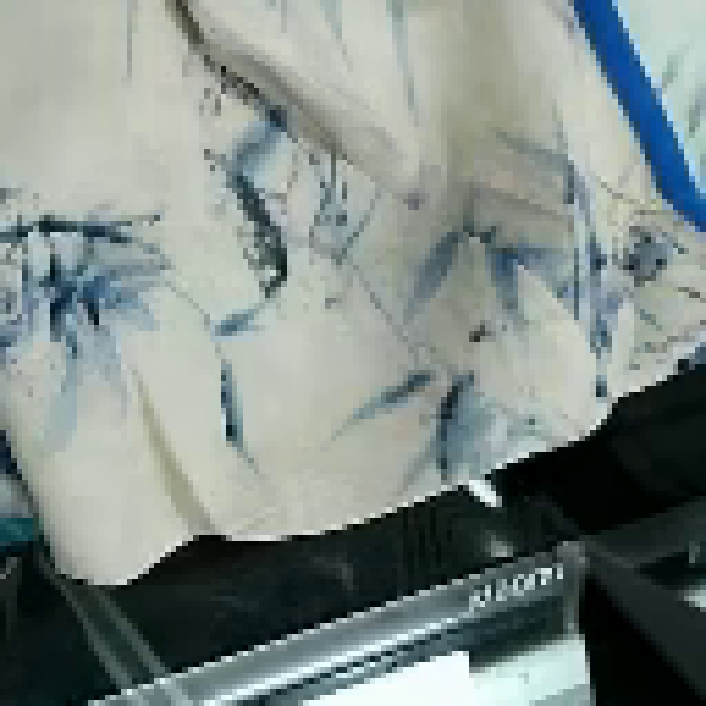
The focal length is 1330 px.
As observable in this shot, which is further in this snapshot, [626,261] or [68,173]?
[626,261]

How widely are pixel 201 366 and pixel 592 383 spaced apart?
0.090m

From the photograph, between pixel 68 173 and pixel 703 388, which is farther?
pixel 703 388

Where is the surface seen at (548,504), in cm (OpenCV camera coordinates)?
(4.8, 3.7, 32.9)

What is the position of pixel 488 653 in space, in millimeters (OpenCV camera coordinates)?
(33, 74, 326)

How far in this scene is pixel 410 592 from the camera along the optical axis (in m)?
0.313

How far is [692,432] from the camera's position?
34.7cm

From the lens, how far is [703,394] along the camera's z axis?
34.6 cm

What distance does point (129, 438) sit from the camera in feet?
0.794

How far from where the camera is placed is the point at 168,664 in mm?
286

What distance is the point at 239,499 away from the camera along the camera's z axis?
26.2 cm

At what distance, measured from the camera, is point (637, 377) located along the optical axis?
1.061ft

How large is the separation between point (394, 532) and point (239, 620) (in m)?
0.042

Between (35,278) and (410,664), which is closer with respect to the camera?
(35,278)

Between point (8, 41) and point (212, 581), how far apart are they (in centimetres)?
13.1

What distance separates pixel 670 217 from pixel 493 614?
104 mm

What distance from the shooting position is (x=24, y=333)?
21.5cm

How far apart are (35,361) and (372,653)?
5.05 inches

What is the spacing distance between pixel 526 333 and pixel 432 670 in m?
0.090

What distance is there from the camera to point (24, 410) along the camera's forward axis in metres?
0.227

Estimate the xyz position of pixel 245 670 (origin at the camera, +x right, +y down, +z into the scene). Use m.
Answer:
(-0.024, 0.072, 0.295)
